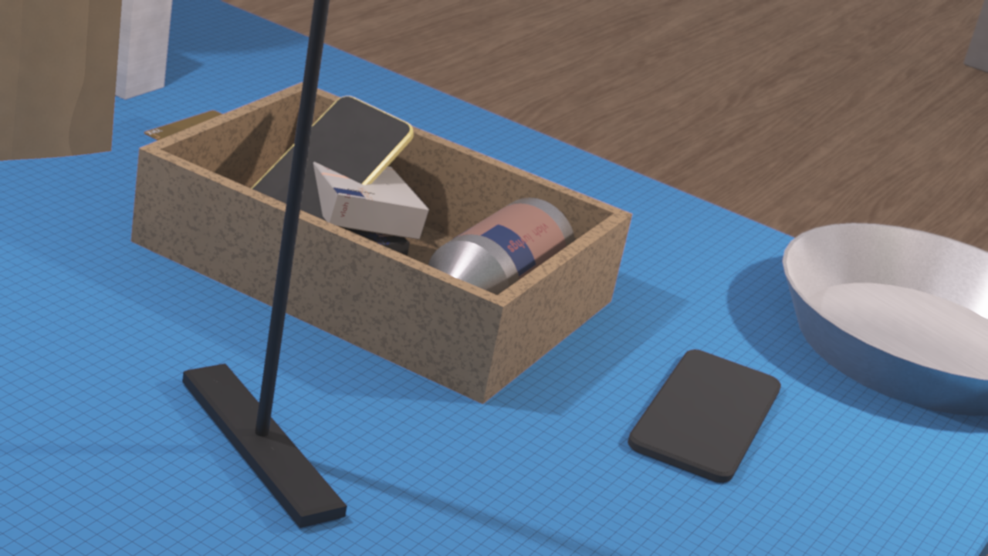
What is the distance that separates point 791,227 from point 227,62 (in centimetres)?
170.0

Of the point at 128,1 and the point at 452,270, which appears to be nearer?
the point at 452,270

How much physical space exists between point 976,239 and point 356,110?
7.065ft

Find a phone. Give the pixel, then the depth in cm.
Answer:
(705, 415), 112.2 cm

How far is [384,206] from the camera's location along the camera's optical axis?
1193mm

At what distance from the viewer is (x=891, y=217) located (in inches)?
124.80

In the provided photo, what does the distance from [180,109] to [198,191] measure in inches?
11.46

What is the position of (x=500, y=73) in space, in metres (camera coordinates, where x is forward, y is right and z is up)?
(3.466, 0.014, 0.427)

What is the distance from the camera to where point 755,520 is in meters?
1.037

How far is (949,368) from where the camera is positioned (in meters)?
1.256

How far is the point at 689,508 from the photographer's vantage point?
3.399 ft

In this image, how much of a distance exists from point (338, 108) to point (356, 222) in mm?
114

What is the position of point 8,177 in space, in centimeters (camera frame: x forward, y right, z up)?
(126.1, -37.0, 7.7)

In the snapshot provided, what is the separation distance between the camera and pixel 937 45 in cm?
420.4

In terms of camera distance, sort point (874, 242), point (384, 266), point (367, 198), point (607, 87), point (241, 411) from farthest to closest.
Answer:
point (607, 87) → point (874, 242) → point (367, 198) → point (384, 266) → point (241, 411)

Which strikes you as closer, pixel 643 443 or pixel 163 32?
pixel 643 443

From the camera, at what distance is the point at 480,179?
1.270 m

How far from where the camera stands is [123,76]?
4.651 ft
